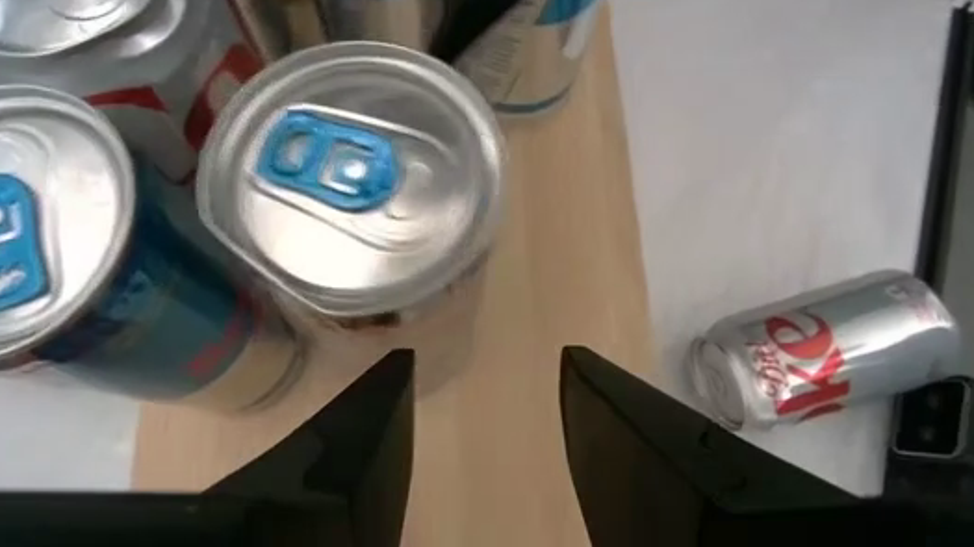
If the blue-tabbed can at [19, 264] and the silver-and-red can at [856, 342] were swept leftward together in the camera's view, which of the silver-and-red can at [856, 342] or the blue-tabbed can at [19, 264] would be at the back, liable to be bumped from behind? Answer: the silver-and-red can
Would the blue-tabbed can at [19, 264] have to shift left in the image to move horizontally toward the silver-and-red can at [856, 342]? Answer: no
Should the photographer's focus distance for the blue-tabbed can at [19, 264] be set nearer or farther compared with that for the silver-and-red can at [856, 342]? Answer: nearer
